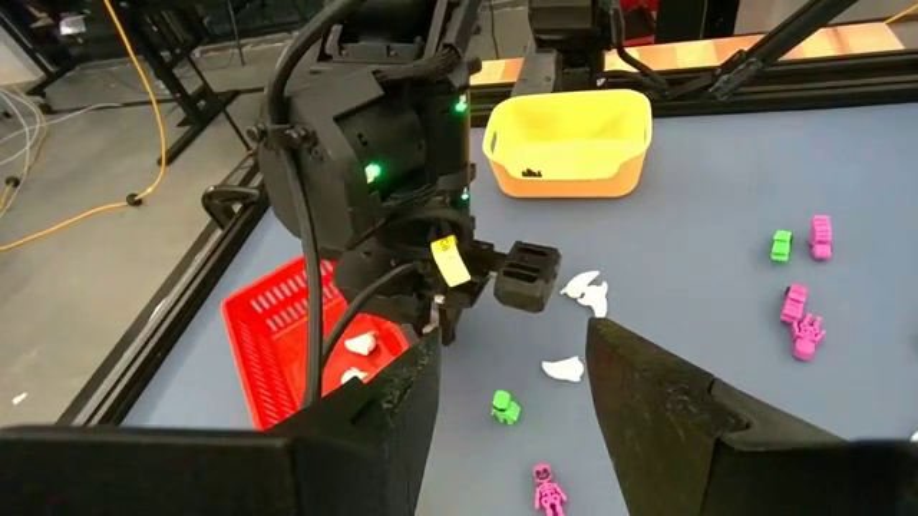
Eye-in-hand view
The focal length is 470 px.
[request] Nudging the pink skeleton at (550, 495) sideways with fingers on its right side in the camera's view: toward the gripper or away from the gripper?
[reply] Toward the gripper.
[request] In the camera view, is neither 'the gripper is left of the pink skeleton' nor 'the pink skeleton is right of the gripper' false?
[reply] Yes.
